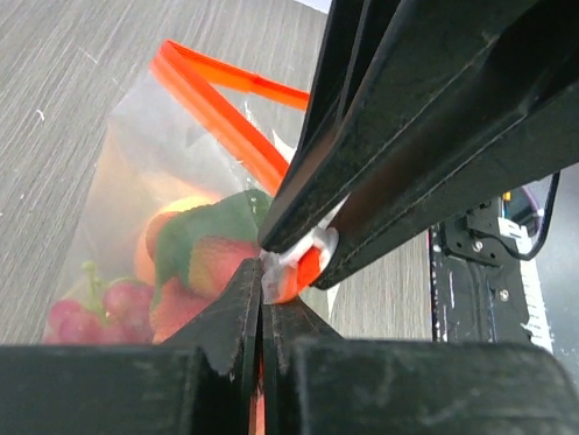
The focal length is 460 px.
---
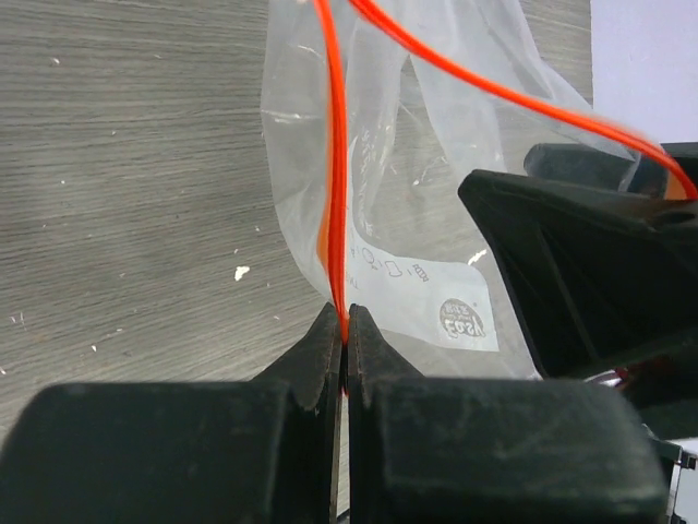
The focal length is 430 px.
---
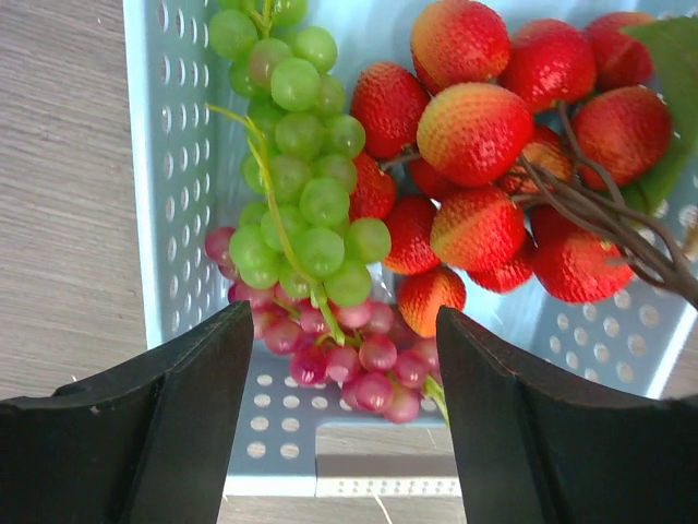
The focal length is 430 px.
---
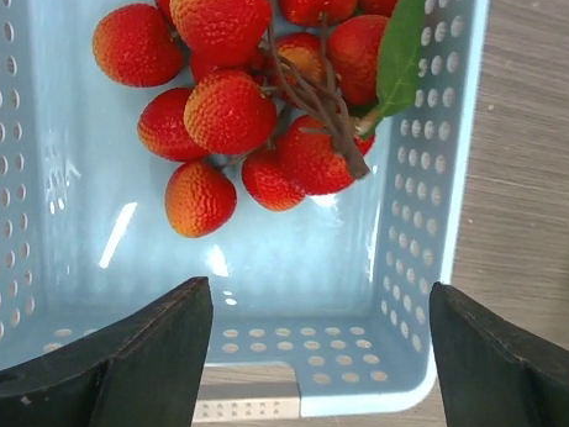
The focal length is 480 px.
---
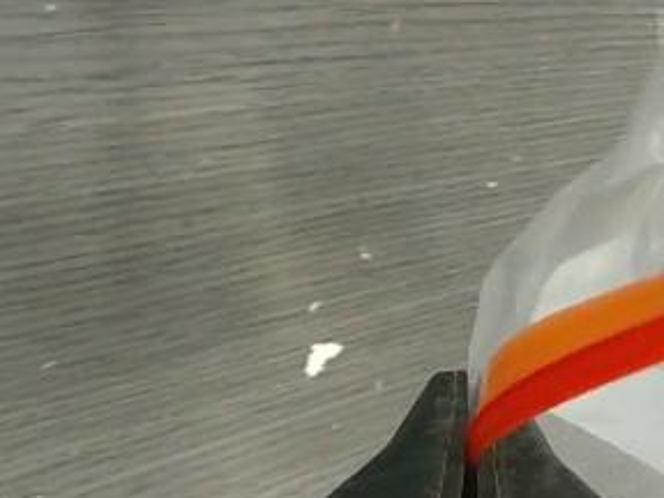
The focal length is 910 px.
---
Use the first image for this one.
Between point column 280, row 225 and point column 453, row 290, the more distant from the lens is point column 453, row 290.
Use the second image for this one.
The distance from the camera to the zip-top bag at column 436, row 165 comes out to 347 millimetres.
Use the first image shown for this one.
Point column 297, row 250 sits 110 millimetres from the camera.
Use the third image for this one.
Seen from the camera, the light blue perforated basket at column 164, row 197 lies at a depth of 141 millimetres.
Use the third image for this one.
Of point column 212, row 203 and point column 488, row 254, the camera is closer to point column 488, row 254.
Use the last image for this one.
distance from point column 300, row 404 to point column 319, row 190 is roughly 51 millimetres
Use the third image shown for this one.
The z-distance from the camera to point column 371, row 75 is 178 millimetres.
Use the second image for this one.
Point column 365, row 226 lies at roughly 303 millimetres from the camera.
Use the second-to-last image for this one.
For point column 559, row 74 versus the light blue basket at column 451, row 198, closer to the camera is the light blue basket at column 451, row 198.
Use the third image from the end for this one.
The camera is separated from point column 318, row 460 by 188 millimetres.
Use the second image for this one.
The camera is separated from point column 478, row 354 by 380 millimetres.
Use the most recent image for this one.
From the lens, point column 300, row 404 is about 220 millimetres away.
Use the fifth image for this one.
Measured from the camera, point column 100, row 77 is 187 millimetres away.
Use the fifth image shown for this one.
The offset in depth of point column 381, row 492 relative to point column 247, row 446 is -119 millimetres.
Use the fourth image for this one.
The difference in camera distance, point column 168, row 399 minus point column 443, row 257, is -101 millimetres.
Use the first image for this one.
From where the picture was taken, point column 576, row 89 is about 74 millimetres away.
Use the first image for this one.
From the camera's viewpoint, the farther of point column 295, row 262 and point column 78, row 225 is point column 78, row 225.
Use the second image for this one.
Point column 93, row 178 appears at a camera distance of 199 millimetres.
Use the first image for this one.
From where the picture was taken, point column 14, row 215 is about 345 millimetres away.
